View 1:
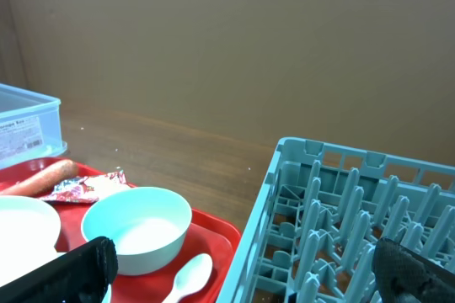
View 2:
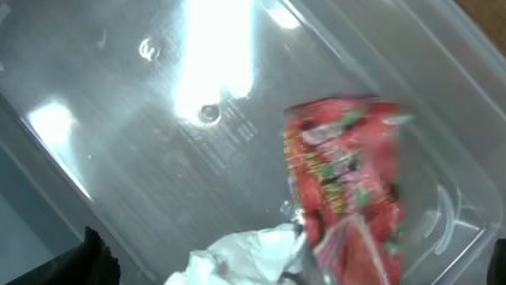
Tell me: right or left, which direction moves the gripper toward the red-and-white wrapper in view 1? left
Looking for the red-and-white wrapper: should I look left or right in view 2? right
